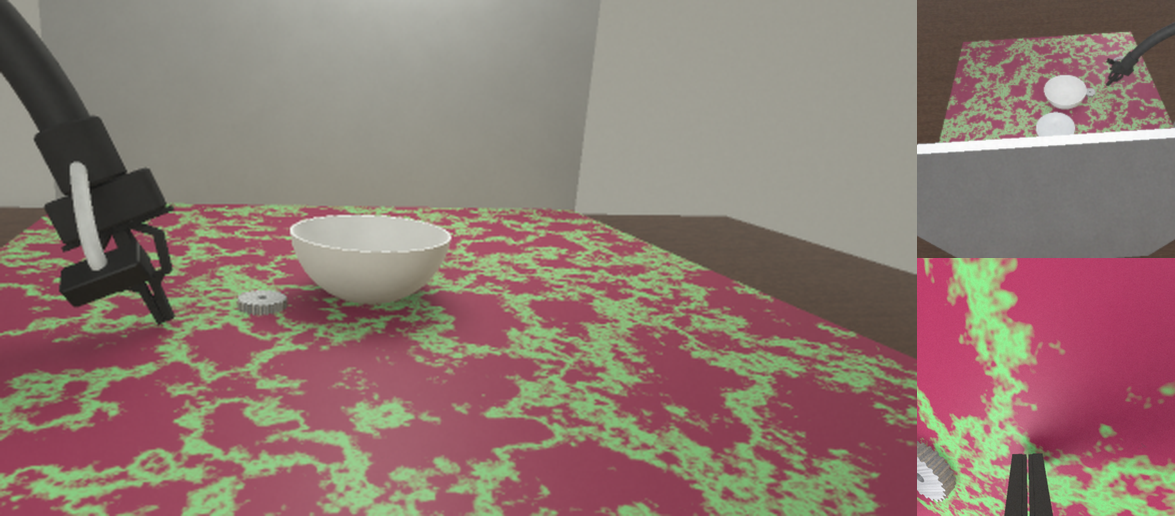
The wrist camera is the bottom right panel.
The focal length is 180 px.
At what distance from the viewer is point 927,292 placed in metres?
0.079

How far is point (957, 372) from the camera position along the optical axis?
94 millimetres

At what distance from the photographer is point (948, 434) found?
0.119 metres

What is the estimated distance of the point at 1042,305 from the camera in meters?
0.067

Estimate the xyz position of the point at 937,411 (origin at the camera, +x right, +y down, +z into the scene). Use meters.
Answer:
(-0.072, 0.016, 0.113)

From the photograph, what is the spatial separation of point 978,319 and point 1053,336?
0.034 metres

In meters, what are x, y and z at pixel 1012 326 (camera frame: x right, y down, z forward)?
(-0.014, -0.025, 0.074)

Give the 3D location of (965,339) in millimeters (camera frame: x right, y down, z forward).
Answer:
(-39, -23, 83)

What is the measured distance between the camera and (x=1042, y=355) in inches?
2.97

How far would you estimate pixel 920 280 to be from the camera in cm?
7.8

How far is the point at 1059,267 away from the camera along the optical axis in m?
0.061

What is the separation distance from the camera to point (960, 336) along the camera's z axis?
0.084 meters

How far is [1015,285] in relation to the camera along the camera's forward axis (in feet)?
0.221
